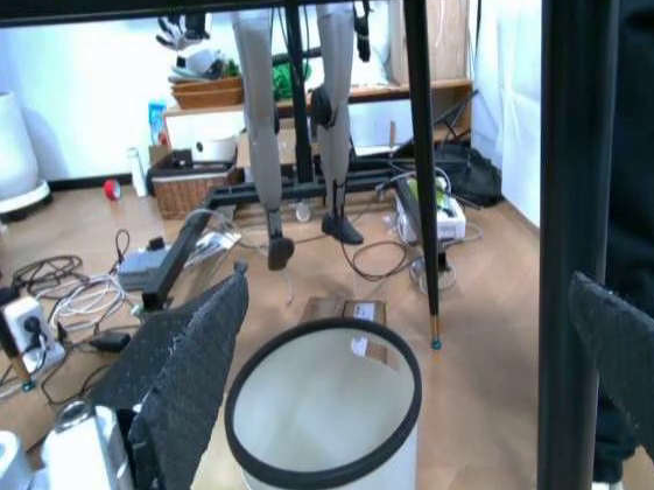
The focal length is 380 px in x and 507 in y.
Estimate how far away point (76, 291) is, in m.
1.569
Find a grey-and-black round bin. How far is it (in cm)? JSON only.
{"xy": [325, 428], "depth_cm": 57.9}
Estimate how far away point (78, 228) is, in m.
2.063
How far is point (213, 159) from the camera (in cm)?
201.0
